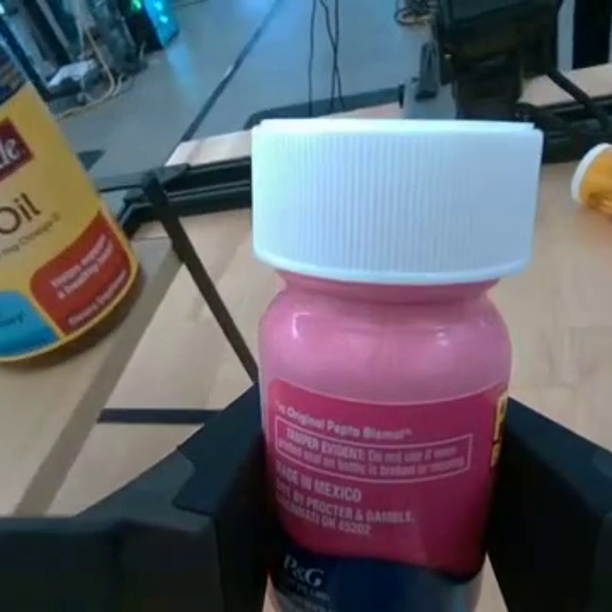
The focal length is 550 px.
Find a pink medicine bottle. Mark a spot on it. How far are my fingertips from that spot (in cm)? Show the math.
Where the fingertips would meet: pixel (373, 407), depth ≈ 11.0 cm
Pink medicine bottle: pixel (395, 201), depth ≈ 6.3 cm
Forward = object depth - fingertip depth = 6.3 - 11.0 = -4.7 cm
Right of the fingertips ≈ -0.2 cm
Down from the fingertips ≈ -3.2 cm
Distance = √(forward² + right² + down²) = √((-4.7)² + (-0.2)² + (-3.2)²) = 5.7 cm
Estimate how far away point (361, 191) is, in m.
0.06
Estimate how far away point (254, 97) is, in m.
3.17
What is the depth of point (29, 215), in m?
0.17
